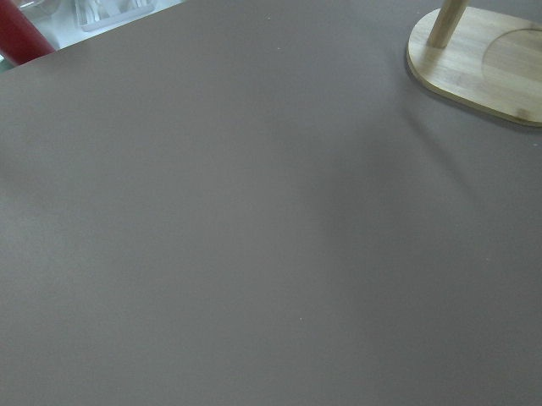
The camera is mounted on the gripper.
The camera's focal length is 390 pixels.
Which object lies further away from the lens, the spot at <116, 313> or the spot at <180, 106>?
spot at <180, 106>
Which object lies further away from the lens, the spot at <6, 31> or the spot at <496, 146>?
spot at <6, 31>
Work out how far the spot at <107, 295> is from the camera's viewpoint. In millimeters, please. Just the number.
434
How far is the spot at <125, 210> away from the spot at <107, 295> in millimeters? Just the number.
98
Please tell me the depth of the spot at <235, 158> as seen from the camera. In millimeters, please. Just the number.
471
